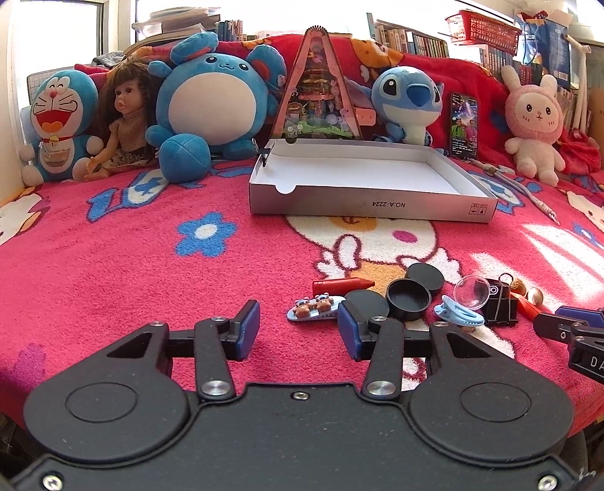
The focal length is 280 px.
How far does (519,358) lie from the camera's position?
0.462ft

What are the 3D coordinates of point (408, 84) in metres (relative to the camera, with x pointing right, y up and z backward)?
(0.194, 0.274, -0.424)

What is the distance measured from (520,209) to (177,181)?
523 mm

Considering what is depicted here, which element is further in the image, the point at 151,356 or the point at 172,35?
the point at 172,35

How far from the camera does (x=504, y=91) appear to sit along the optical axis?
0.502 meters

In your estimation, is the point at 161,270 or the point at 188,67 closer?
the point at 161,270

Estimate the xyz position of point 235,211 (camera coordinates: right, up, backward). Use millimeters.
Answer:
(-71, 29, -305)

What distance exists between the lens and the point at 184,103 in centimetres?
38.5

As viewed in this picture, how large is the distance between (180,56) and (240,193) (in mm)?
283

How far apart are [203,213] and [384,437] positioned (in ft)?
0.954

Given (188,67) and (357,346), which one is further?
(188,67)

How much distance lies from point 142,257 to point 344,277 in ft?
0.592

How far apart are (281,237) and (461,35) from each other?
73.8cm

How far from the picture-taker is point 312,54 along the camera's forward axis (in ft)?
1.351

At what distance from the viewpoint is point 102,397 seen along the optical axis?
46 mm

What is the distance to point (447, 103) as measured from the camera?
53.4cm

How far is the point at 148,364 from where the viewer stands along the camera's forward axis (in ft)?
0.209

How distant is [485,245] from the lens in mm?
261

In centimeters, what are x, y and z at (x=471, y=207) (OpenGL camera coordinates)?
(20.2, 3.6, -28.8)

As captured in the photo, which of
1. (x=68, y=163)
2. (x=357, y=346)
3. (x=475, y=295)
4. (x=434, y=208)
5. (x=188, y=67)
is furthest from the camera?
(x=68, y=163)

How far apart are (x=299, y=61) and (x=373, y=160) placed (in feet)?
0.714

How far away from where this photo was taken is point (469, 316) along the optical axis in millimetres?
167

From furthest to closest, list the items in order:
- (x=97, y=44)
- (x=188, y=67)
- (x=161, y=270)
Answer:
(x=97, y=44)
(x=188, y=67)
(x=161, y=270)
